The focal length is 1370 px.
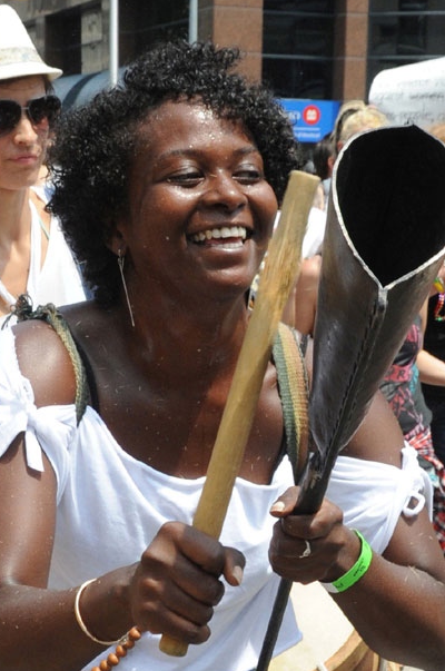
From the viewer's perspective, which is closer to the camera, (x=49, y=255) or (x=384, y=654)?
(x=384, y=654)

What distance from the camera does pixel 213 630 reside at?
2.10 meters

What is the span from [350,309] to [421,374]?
3.87 metres

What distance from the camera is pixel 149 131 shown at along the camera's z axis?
214 cm

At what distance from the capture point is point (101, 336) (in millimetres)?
2189

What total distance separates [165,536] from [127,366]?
596 mm

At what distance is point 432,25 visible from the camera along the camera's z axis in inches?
1542

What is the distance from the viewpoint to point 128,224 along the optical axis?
2.17 metres

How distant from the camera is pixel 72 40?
5181 centimetres

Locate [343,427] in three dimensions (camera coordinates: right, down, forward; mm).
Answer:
(132, 101, 1500)

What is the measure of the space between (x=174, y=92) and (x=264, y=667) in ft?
2.97

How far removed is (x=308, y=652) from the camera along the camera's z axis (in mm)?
2663

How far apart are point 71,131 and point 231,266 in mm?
478

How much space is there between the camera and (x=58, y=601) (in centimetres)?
176

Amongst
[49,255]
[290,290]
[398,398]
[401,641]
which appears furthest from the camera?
[398,398]

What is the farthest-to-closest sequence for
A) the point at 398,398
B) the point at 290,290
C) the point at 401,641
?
the point at 398,398
the point at 401,641
the point at 290,290

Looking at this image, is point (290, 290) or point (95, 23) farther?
point (95, 23)

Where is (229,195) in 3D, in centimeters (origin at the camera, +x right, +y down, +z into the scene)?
(1, -20, 202)

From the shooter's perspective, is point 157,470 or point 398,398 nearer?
point 157,470

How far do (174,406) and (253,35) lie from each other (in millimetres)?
37661

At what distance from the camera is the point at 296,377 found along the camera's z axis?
2037 millimetres

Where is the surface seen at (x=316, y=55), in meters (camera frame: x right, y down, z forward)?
(2.70, -8.02, 40.27)

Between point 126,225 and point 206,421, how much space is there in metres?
0.33
